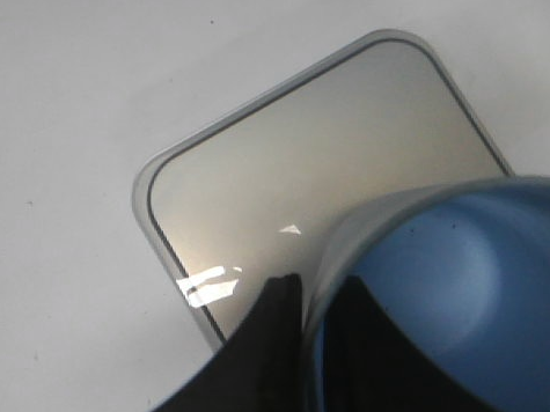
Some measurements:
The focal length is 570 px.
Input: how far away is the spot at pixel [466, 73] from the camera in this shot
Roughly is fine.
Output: The distance from the camera to the spot at pixel [466, 73] is 0.27 m.
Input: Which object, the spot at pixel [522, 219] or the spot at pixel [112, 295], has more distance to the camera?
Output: When the spot at pixel [522, 219] and the spot at pixel [112, 295] are compared by camera distance, the farther is the spot at pixel [112, 295].
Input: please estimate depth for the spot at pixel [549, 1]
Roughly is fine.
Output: Along the camera's viewing axis, the spot at pixel [549, 1] is 0.28 m out.
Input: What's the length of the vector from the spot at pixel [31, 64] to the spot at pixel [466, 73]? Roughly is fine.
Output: The 3D distance between the spot at pixel [31, 64] and the spot at pixel [466, 73] comes to 0.21 m.
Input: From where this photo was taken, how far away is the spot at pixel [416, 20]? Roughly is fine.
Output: The range from the camera to the spot at pixel [416, 20] is 0.28 m.
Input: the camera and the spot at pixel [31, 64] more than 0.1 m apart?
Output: yes
